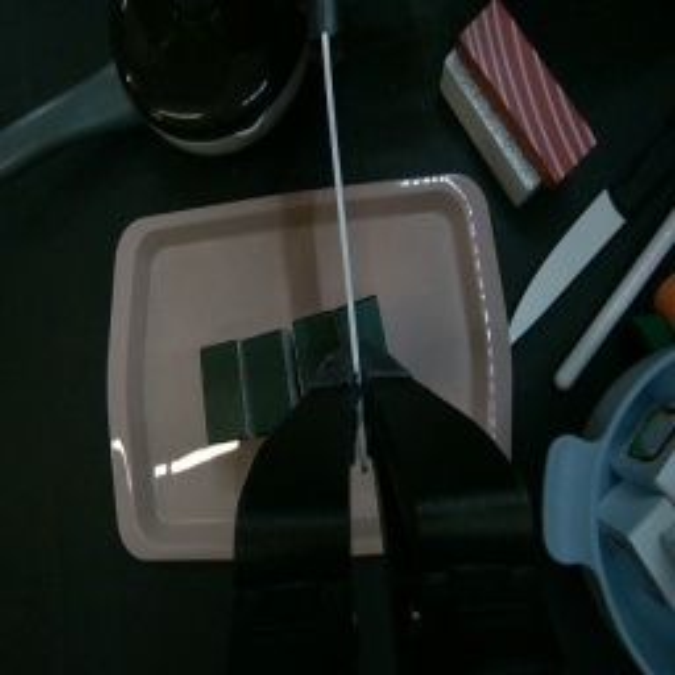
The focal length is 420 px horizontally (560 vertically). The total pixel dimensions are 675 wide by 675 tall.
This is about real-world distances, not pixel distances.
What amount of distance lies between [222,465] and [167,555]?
1.88 inches

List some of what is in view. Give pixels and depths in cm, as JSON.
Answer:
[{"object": "sushi roll", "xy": [315, 341], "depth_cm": 19.3}]

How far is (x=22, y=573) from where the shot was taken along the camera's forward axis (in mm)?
247

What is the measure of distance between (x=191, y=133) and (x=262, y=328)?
0.090 m

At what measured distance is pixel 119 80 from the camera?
0.236 meters

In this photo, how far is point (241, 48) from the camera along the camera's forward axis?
0.217 m

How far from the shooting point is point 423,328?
0.762ft

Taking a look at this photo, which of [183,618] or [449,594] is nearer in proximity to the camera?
[449,594]

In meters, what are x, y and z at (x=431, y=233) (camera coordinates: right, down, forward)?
(0.054, -0.045, 0.238)

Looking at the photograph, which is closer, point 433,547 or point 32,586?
point 433,547

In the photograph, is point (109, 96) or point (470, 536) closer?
point (470, 536)

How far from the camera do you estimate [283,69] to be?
22.4cm

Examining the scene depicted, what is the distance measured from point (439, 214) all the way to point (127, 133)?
207 mm

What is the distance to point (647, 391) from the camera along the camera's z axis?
7.58 inches

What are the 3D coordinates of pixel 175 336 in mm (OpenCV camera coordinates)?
(-99, -1, 253)

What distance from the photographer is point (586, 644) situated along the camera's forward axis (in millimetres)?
203

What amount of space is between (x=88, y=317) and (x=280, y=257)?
0.128m

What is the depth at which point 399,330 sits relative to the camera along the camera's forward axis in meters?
0.234
